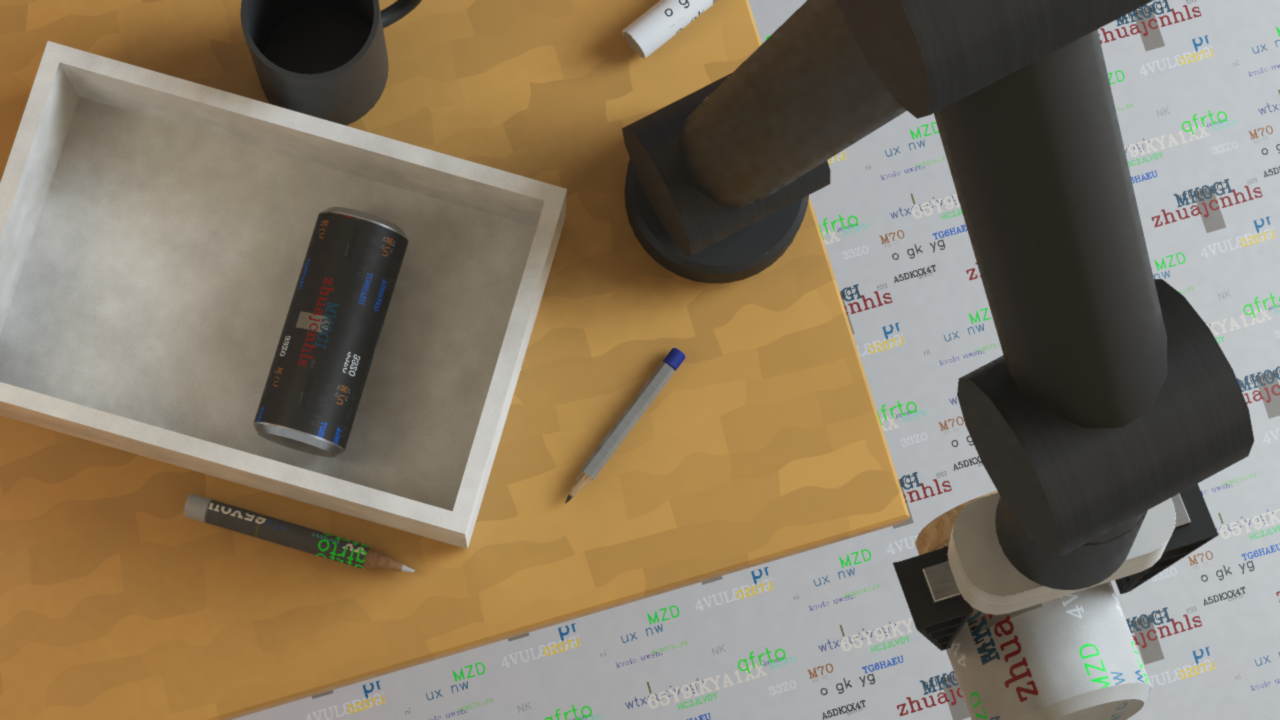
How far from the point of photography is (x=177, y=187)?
1643 millimetres

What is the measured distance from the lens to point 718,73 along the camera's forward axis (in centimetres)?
167.2

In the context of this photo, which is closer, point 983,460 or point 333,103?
point 983,460

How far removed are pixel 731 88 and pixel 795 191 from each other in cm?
21.9

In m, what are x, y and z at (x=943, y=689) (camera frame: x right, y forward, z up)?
(0.269, 2.522, -0.292)

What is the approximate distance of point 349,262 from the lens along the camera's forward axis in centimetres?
158.6

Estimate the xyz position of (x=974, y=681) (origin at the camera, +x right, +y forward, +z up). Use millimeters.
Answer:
(162, 1375, -155)

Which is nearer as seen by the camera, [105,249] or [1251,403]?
[105,249]

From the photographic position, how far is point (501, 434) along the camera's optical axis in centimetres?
162.9

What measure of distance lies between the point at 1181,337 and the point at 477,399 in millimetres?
614

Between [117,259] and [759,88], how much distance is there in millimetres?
525

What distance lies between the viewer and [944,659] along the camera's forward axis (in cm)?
252.7

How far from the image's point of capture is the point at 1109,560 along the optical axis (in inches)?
47.84

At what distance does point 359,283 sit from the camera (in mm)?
1586

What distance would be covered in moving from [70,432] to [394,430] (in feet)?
0.60

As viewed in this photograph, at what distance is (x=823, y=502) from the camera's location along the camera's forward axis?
1.63m

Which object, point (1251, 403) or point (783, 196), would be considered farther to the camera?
point (1251, 403)
